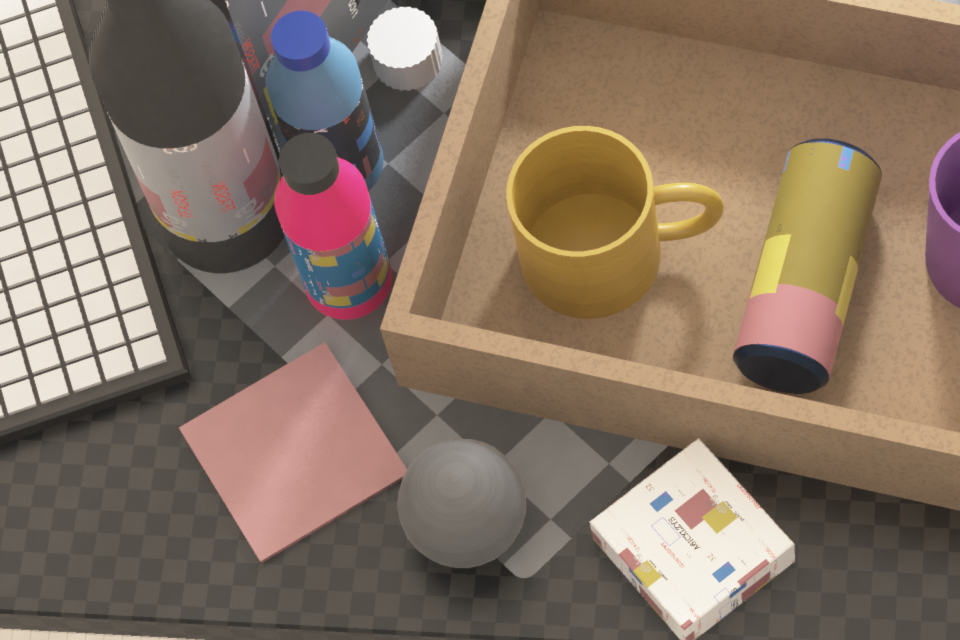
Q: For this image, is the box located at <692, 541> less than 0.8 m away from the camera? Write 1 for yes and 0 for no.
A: 0
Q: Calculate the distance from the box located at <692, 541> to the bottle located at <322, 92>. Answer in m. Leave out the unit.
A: 0.31
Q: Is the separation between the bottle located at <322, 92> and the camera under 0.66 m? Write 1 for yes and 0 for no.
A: 0
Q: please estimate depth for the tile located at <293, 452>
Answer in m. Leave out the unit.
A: 1.66
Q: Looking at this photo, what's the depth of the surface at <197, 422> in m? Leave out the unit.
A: 1.68
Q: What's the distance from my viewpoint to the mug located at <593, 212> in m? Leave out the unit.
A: 1.70
